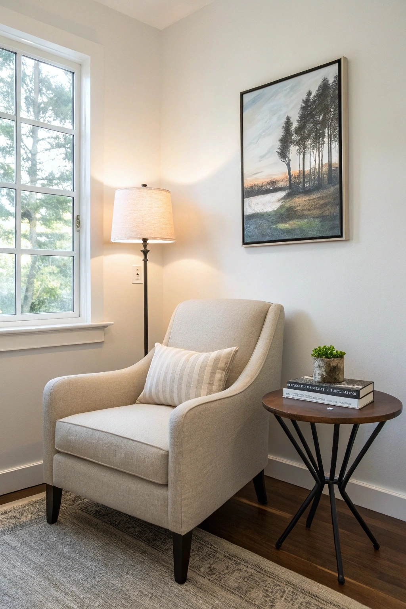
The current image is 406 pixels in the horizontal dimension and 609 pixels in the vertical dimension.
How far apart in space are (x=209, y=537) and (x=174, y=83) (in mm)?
2501

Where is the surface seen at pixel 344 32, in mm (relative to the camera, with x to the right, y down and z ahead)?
(625, -1204, 2027)

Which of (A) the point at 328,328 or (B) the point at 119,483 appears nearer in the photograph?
(B) the point at 119,483

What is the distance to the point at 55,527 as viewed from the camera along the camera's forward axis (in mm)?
1861

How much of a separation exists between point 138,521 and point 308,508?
0.75m

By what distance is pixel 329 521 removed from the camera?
1905 millimetres

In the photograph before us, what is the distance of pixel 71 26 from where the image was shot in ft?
8.01

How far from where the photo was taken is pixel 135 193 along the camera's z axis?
236cm

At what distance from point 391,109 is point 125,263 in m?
1.59

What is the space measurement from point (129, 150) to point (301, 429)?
186 centimetres

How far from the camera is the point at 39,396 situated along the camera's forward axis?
233cm

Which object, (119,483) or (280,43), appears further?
(280,43)

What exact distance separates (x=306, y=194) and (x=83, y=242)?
124 centimetres

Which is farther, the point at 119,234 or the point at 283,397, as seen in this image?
the point at 119,234

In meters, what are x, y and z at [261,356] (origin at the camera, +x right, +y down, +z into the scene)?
(0.25, 0.22, 1.97)

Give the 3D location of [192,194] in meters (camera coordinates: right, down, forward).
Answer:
(-0.06, -0.66, 2.73)

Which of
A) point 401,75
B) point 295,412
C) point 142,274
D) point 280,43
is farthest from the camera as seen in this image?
point 142,274

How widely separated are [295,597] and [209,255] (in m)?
1.72

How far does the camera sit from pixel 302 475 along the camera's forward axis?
2.24 meters

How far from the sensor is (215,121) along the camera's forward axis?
2.59 meters

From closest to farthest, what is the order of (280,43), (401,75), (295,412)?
(295,412) < (401,75) < (280,43)

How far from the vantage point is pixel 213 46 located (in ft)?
8.50

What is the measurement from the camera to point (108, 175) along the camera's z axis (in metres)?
2.63
